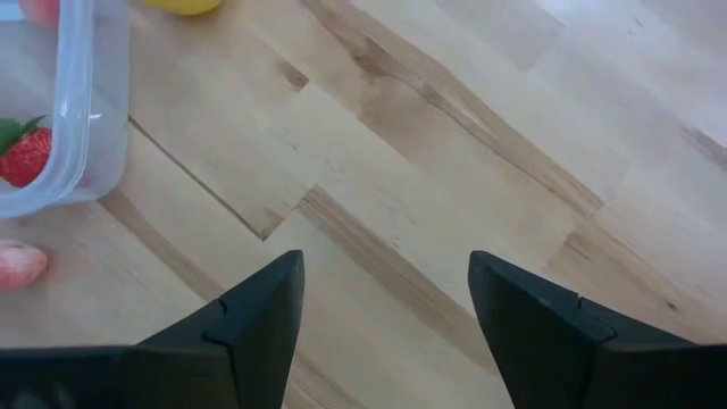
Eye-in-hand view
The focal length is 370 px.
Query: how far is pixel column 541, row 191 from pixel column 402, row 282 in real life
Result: about 9.6 centimeters
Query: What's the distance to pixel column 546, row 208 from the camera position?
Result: about 21.2 centimeters
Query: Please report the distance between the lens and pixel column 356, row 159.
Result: about 21.2 centimeters
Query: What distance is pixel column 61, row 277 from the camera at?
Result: about 19.7 centimeters
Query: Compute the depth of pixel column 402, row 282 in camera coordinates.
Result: about 20.3 centimeters
